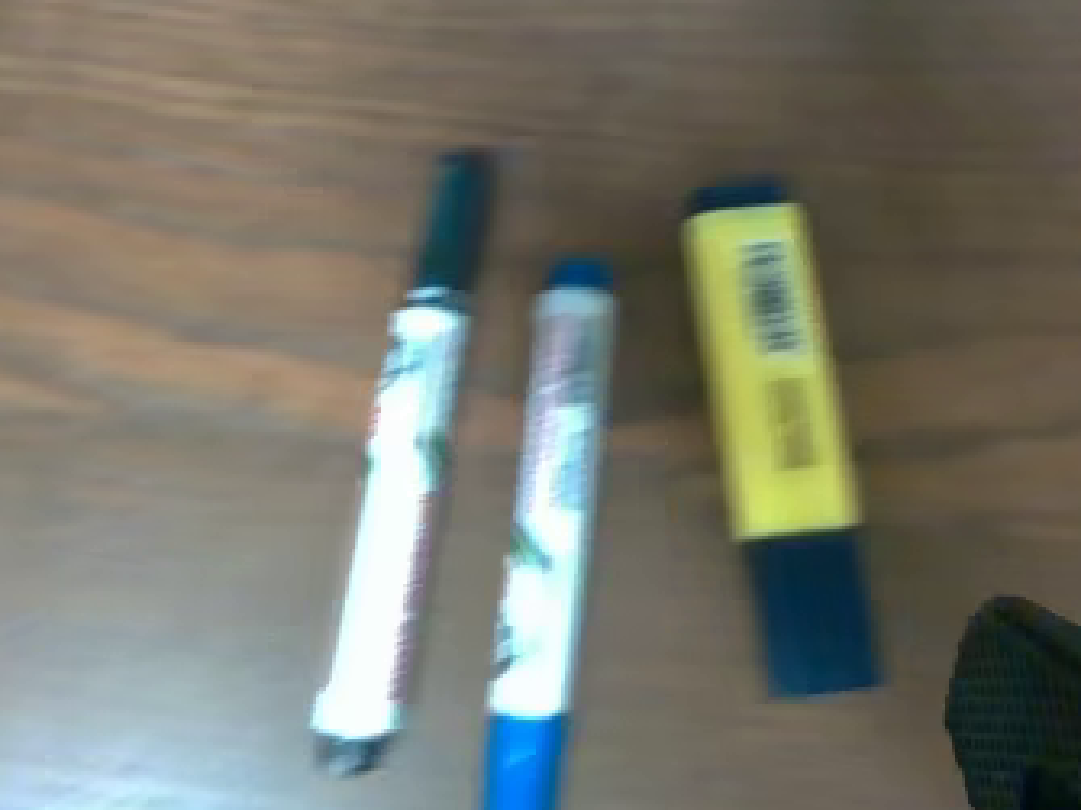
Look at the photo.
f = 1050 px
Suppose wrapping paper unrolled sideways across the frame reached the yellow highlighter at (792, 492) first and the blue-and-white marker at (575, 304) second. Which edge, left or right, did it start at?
right
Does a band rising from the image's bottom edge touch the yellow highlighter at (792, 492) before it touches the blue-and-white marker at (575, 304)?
yes
